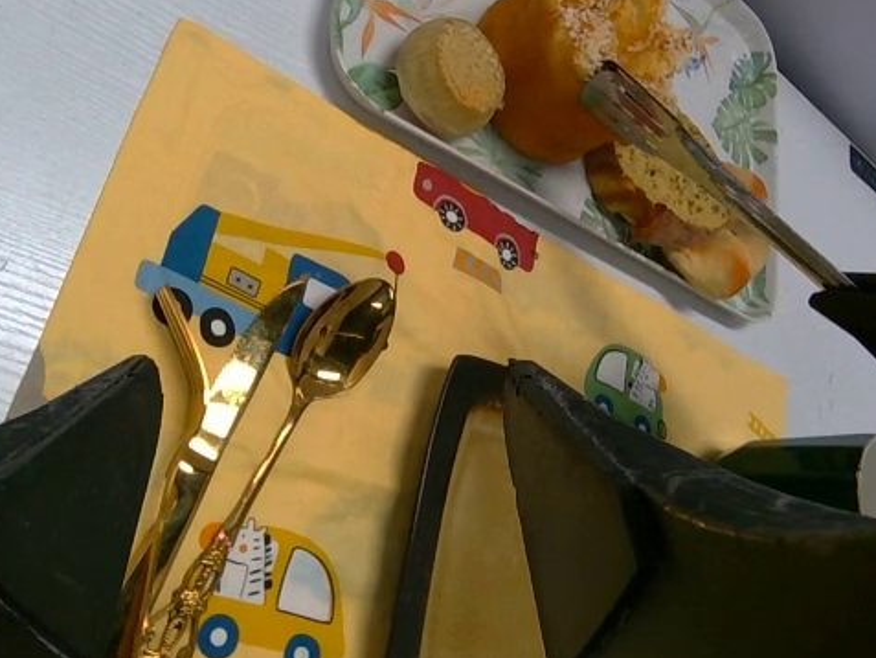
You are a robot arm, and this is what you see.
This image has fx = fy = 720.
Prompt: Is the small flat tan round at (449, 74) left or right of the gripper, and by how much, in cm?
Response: 5.5 right

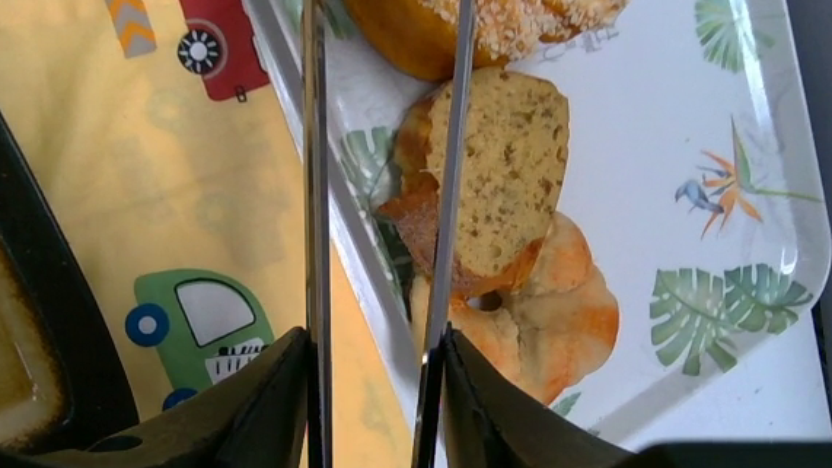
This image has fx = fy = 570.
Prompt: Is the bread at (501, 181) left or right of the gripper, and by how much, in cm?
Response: 5.1 right

